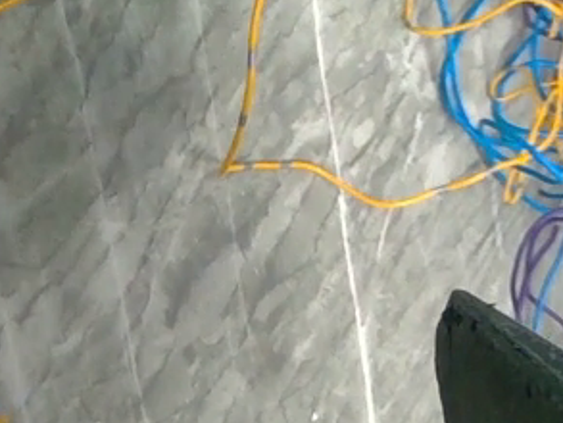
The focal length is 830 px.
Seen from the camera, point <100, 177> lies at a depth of 181 mm.
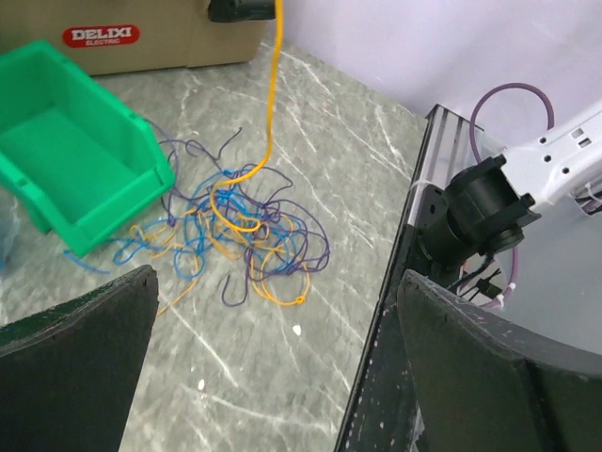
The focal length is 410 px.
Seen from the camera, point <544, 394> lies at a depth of 62 mm.
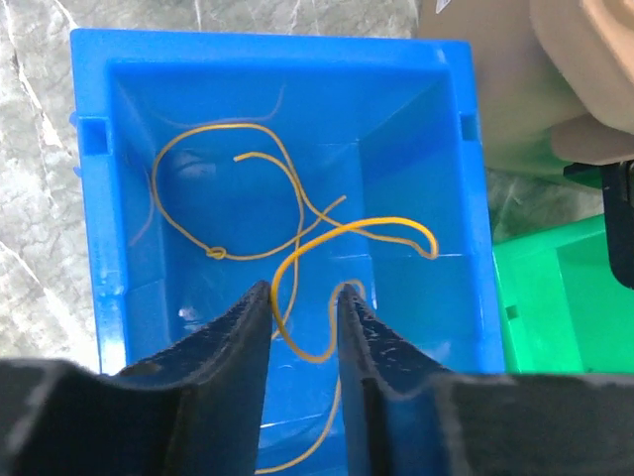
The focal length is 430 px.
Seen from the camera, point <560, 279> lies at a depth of 312 mm.
